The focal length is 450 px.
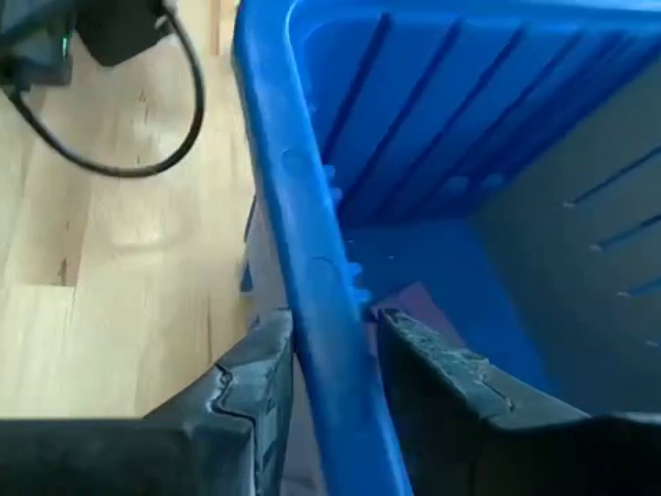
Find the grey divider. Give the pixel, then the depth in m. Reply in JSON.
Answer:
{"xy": [613, 207], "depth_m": 0.259}

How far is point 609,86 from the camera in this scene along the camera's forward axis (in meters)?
0.24

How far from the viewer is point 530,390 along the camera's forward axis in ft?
0.22

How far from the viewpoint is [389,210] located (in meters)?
0.31

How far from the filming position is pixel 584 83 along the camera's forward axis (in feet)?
0.78

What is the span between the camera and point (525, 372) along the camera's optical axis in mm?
312

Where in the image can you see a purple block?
(408, 303)

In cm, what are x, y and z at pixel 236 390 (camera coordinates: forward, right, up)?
(6.4, -1.4, -2.1)

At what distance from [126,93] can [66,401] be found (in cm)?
24.6

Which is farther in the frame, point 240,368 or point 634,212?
point 634,212

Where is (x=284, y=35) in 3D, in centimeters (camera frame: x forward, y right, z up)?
(14.1, -1.5, 6.8)

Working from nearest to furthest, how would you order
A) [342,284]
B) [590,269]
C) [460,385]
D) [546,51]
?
[460,385], [342,284], [546,51], [590,269]

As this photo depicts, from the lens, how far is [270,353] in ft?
0.25

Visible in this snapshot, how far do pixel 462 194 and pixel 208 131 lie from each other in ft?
0.70

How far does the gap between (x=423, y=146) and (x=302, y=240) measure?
0.534ft

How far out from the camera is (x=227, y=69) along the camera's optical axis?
412 mm

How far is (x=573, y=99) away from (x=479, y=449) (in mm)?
241

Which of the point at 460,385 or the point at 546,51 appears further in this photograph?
the point at 546,51

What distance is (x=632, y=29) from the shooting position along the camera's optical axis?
0.21 m
